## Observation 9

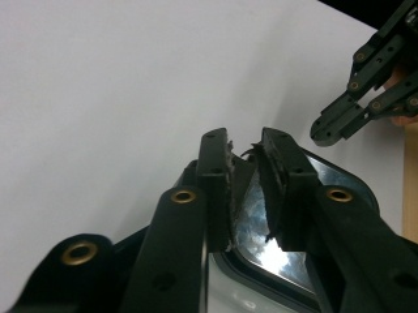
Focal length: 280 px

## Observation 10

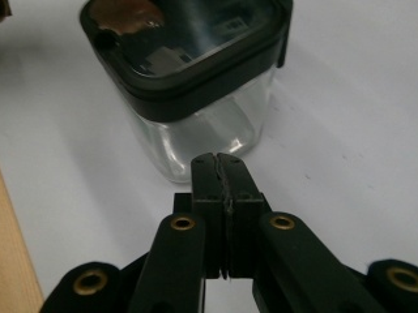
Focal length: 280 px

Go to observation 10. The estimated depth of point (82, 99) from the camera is 21.1 centimetres.
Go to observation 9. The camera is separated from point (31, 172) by 20.1 centimetres.
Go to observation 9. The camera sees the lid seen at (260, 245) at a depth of 12.2 centimetres.
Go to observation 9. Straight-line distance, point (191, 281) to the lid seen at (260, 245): 7.9 centimetres.
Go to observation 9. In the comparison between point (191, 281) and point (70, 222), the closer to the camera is point (191, 281).
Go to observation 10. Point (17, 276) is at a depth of 15.2 centimetres.
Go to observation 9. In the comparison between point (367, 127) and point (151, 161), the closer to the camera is point (151, 161).
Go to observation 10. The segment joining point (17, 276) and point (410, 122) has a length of 25.8 centimetres.
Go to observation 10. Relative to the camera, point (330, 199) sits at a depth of 16.8 centimetres.
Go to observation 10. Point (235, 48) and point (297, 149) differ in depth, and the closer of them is point (235, 48).
